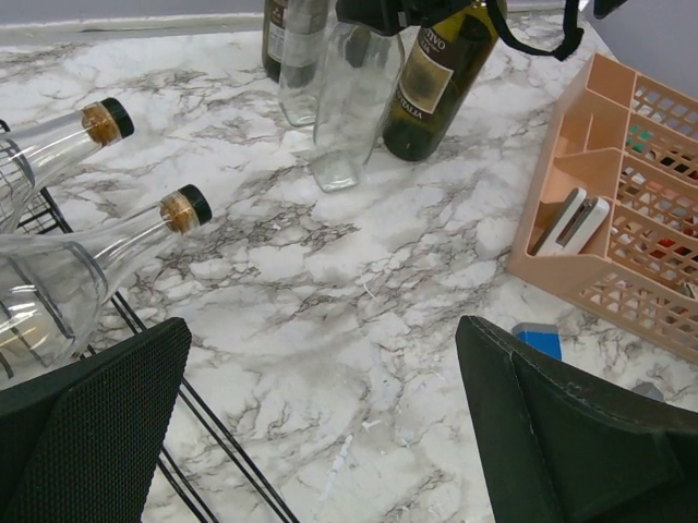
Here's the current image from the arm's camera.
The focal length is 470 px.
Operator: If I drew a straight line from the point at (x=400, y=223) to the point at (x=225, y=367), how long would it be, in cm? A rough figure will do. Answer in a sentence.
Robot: The vector from the point at (x=400, y=223) to the point at (x=225, y=367) has a length of 25 cm.
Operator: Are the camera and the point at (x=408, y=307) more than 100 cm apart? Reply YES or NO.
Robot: NO
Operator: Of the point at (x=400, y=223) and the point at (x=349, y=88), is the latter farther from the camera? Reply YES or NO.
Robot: NO
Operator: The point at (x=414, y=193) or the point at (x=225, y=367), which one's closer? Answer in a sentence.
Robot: Comparing how far the point at (x=225, y=367) and the point at (x=414, y=193) are from the camera, the nearer is the point at (x=225, y=367).
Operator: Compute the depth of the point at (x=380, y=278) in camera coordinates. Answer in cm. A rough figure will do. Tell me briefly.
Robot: The camera depth at the point at (x=380, y=278) is 51 cm.
